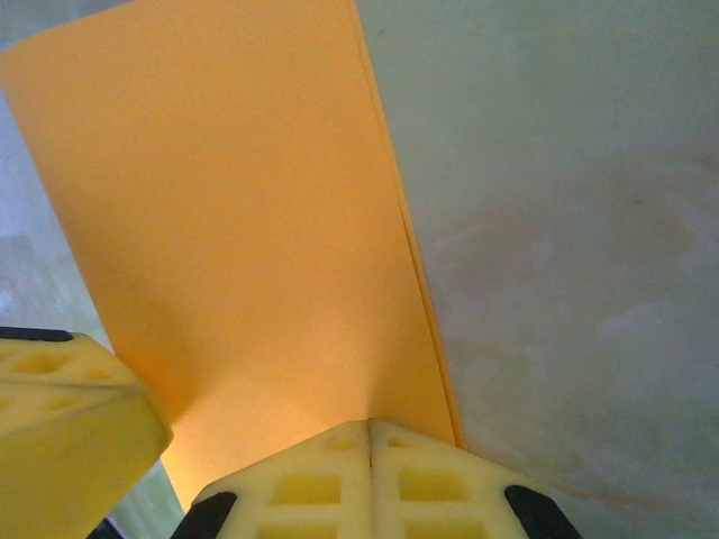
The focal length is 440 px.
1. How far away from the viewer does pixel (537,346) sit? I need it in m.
around 0.063 metres
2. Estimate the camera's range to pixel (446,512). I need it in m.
around 0.058 metres
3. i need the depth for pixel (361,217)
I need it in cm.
around 7.5 centimetres
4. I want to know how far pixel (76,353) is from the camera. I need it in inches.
around 4.0 inches
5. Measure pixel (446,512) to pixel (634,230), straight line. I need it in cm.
around 4.3 centimetres
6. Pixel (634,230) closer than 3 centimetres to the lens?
no
